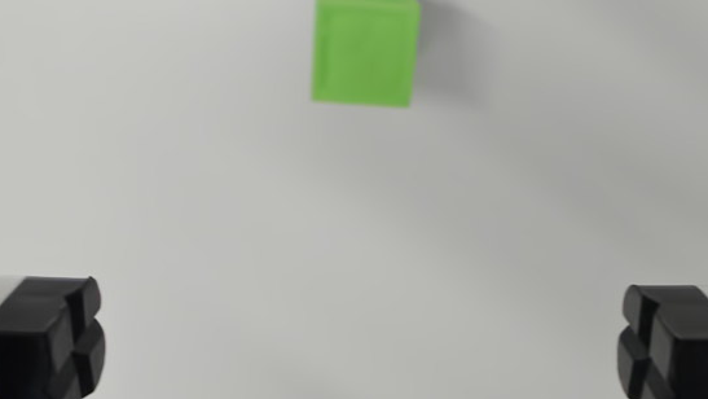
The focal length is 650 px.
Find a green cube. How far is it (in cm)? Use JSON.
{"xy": [366, 27], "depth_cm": 34.0}
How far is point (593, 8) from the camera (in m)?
0.436
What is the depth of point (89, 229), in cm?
48.4
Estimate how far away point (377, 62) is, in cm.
34.5
